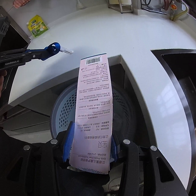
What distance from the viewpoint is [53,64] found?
0.268 meters

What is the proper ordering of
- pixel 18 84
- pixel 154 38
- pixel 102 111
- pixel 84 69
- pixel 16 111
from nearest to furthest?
pixel 102 111 < pixel 84 69 < pixel 154 38 < pixel 18 84 < pixel 16 111

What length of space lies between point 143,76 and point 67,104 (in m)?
0.274

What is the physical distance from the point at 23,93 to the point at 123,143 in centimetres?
35.3

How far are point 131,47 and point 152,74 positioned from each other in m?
0.102

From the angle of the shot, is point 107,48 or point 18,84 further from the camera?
point 18,84

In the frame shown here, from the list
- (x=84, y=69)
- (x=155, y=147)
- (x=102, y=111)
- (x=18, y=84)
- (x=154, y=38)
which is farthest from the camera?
(x=18, y=84)

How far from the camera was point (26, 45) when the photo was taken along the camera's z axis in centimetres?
47.5

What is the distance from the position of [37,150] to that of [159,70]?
26.9 centimetres

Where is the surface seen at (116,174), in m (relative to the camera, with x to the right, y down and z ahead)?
(0.204, 0.757, 0.683)

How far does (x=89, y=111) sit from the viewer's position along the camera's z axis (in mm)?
120

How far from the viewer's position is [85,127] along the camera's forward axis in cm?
11.1

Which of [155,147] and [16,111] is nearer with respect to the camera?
[155,147]

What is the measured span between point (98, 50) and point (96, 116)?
210 mm

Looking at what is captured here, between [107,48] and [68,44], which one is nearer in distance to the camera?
[107,48]

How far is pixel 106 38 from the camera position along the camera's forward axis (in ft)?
0.858

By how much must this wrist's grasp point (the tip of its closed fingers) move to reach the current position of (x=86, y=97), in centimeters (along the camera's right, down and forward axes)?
(-0.6, -4.4, 0.5)

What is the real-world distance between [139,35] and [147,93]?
22.5 centimetres

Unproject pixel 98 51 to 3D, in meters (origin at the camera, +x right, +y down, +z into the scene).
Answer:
(0.004, -0.134, 0.243)

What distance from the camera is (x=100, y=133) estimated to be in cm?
10.1

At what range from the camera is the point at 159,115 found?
14.9 centimetres

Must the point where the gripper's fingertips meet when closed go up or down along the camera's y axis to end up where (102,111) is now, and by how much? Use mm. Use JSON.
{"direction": "up", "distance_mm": 26}

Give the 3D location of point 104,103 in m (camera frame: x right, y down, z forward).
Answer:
(0.008, 0.007, 0.119)

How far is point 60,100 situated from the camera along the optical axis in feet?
0.979

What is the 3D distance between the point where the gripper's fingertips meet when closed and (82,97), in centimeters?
4.7

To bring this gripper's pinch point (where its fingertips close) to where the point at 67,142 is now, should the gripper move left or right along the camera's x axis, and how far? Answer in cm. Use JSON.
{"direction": "left", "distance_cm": 1.9}

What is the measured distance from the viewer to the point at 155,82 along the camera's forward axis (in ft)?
0.573
